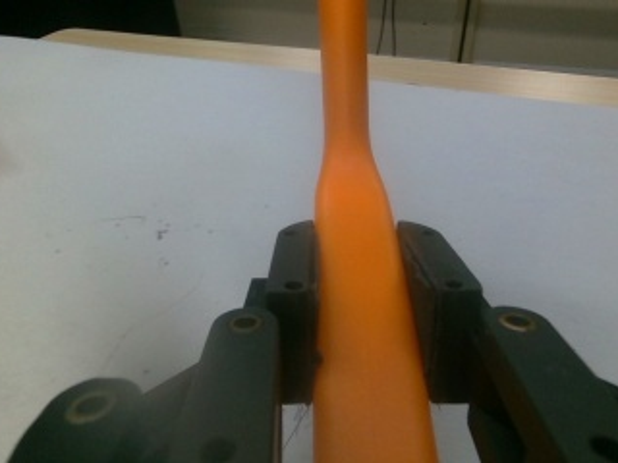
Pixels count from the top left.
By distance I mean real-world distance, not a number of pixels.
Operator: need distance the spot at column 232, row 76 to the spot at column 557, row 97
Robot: 0.287 m
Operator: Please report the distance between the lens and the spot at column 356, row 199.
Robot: 0.122 m
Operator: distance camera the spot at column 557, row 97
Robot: 0.347 m
